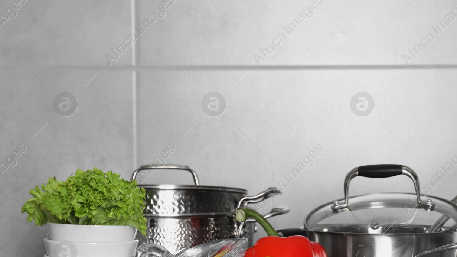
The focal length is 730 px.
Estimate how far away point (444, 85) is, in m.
1.138
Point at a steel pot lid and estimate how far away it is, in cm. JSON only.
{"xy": [382, 208], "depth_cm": 89.9}
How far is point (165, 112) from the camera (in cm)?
113.4
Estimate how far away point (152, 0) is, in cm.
113.6
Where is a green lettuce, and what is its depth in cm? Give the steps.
Location: (88, 201)
Endpoints: (26, 201), (143, 201)
Size in the image = 143 - 26 = 117 px
Physical size ≈ 12.6 cm
Distance from the camera = focal length · physical size / size in the image = 730 · 12.6 / 117 = 78.6 cm
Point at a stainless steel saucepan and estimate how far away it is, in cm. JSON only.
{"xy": [398, 236], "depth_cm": 81.4}
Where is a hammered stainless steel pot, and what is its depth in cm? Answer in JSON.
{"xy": [194, 219], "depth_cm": 86.2}
